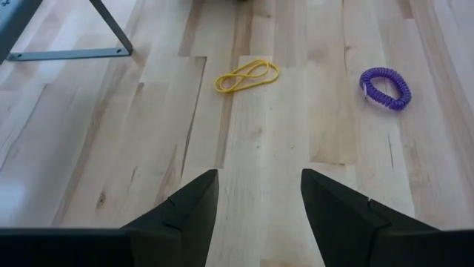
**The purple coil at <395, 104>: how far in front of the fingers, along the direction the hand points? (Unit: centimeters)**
14.4cm.

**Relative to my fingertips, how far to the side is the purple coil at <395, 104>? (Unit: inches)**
Right by 5.9in.

